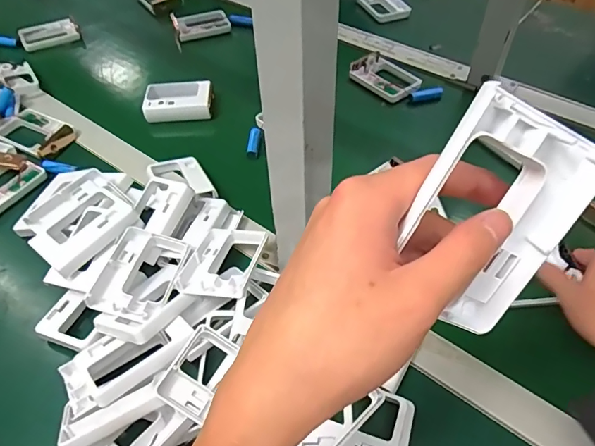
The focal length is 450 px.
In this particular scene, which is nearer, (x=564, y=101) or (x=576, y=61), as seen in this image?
(x=564, y=101)

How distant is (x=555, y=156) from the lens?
186mm

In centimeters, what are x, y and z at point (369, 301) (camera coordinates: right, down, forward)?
(2.5, 2.8, 15.6)

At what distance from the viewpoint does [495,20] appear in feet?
2.066

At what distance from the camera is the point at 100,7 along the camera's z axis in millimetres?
958

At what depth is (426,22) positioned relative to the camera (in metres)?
0.968

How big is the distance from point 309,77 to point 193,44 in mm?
648

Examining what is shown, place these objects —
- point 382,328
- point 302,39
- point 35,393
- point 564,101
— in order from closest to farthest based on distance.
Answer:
1. point 382,328
2. point 302,39
3. point 35,393
4. point 564,101

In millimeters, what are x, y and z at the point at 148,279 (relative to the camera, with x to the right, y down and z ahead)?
(-151, 58, 453)

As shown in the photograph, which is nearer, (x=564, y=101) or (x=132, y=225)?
(x=132, y=225)

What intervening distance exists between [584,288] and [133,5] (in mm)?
930

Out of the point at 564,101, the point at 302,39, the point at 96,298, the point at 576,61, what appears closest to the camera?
the point at 302,39

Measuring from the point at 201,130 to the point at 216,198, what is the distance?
199mm

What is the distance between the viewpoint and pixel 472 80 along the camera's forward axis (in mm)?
695

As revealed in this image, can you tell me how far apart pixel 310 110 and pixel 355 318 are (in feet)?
0.604

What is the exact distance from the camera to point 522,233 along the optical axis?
0.658ft

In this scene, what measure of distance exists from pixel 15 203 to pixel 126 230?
0.204m

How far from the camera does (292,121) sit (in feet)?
1.002

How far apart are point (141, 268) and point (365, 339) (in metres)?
0.350

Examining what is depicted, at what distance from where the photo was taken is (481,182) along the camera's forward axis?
196 mm

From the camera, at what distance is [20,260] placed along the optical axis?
19.62 inches

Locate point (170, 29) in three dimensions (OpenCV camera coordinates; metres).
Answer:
(-0.237, -0.360, 0.860)

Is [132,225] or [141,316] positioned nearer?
[141,316]
